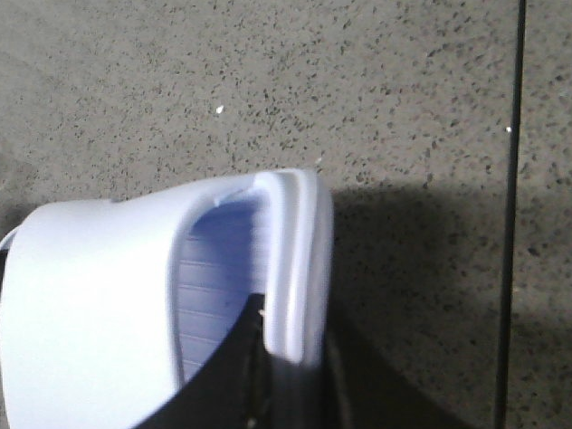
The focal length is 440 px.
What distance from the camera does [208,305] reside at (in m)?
0.16

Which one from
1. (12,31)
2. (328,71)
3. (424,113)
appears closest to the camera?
(424,113)

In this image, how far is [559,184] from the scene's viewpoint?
0.14 meters

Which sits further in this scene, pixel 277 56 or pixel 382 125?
pixel 277 56

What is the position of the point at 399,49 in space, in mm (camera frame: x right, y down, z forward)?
(49, -71, 193)

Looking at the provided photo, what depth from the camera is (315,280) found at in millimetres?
98

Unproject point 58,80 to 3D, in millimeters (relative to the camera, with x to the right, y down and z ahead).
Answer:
(-198, -117, 388)

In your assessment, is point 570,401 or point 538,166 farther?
point 538,166

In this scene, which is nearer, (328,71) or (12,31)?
(328,71)

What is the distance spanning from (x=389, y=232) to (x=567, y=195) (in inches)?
2.31

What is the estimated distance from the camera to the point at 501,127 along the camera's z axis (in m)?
0.16

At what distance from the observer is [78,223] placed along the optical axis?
145mm

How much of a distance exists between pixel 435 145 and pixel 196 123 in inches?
5.65

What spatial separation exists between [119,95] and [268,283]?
0.888 ft

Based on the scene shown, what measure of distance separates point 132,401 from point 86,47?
33.4cm

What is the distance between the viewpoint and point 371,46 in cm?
20.2

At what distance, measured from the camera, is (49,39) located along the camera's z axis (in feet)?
1.40

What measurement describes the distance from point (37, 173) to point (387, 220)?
0.31m

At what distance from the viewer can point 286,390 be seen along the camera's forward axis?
0.09 meters

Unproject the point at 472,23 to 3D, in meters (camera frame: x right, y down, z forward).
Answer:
(0.074, -0.075, 0.176)

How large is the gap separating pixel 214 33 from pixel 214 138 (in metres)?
0.07

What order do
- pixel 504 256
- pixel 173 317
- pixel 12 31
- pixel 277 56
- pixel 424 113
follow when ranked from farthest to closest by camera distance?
1. pixel 12 31
2. pixel 277 56
3. pixel 424 113
4. pixel 504 256
5. pixel 173 317

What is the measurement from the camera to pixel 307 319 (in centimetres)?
9.3
